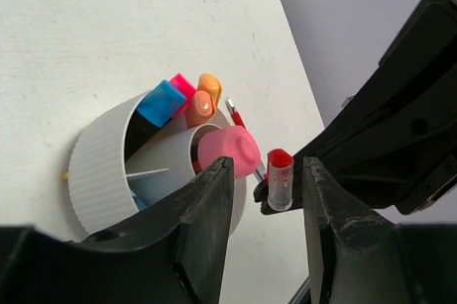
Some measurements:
How far away along the pointing direction is the pink highlighter at (232,142) from the gripper fingertips? No need to be exact. Write numbers in words.
Answer: Ninety-seven millimetres
How far should you strafe to line up with the pink highlighter at (232,142)? No need to be exact. Write numbers in words.
Answer: Left by thirty-three millimetres
